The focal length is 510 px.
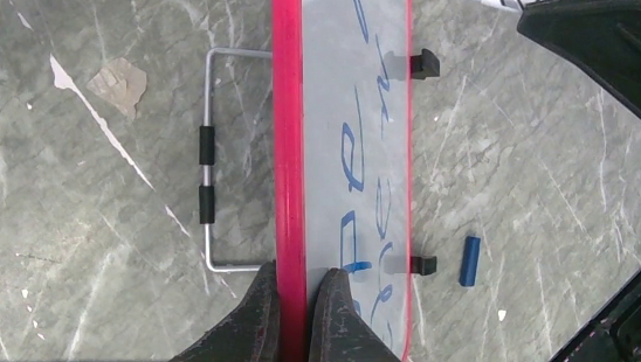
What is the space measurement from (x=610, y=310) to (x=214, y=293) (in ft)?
1.244

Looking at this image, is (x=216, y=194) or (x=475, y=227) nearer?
(x=216, y=194)

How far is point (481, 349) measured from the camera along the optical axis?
0.426 metres

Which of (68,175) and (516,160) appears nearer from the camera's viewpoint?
(68,175)

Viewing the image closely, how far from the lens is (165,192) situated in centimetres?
33.9

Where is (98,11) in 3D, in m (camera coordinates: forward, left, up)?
(0.327, 0.139, 0.107)

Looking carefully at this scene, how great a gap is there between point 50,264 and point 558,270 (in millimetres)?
415

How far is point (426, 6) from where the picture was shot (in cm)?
40.9

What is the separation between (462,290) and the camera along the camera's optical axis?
0.420 meters

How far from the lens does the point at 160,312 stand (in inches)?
13.28

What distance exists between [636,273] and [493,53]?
272mm

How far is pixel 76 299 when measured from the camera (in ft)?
1.049

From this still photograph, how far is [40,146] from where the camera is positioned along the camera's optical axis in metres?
0.315

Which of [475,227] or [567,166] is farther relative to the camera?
[567,166]

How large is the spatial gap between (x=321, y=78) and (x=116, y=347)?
0.885ft

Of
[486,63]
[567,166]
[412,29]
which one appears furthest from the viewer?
[567,166]

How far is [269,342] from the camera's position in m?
0.086

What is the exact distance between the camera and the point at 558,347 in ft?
1.495

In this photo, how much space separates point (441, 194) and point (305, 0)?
31.1 centimetres

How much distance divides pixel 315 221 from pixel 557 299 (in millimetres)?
407

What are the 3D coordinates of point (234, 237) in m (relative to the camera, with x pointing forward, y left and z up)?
(0.354, 0.060, -0.040)

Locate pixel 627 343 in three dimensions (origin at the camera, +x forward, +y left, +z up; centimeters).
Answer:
(47.2, -29.9, -15.9)

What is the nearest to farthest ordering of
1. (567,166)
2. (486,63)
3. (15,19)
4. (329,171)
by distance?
(329,171), (15,19), (486,63), (567,166)
